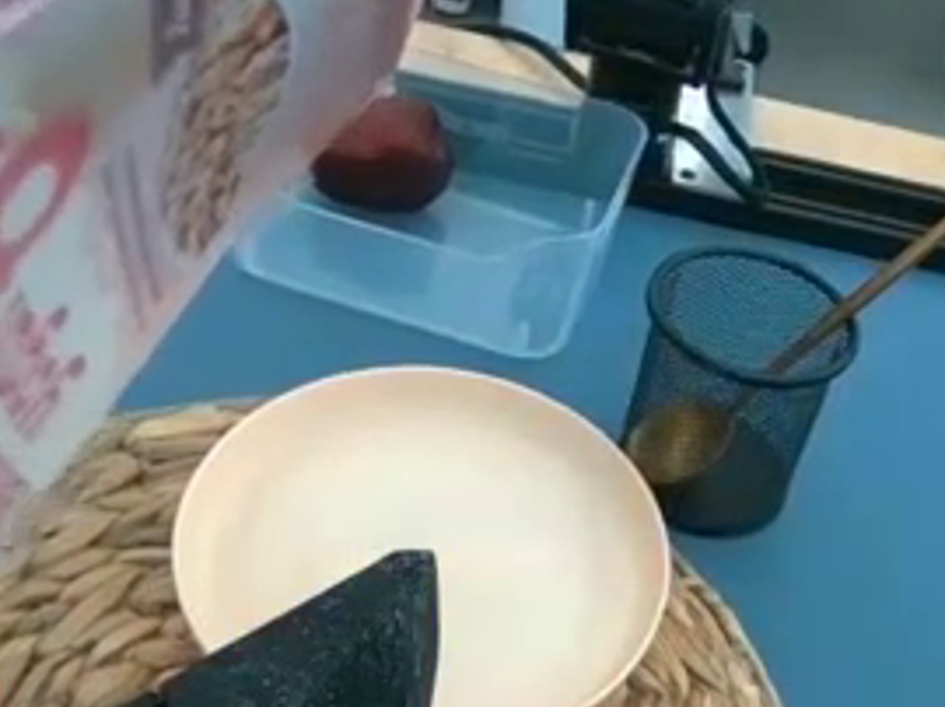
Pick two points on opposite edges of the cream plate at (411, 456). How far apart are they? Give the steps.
True span ≈ 18.2 cm
Edges: (218, 448), (643, 654)
Span in pixels = √((643 − 218)² + (654 − 448)²) = 472 px
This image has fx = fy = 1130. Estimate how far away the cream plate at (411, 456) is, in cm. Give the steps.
Distance from the camera = focal length × true span / span in pixels = 1130 × 18.2 / 472 = 43.6 cm
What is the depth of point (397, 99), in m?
0.59
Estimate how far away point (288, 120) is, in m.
0.29
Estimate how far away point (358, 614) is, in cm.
8.8
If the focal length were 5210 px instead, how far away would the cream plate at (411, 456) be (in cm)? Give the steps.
Distance from the camera = focal length × true span / span in pixels = 5210 × 18.2 / 472 = 200.9 cm
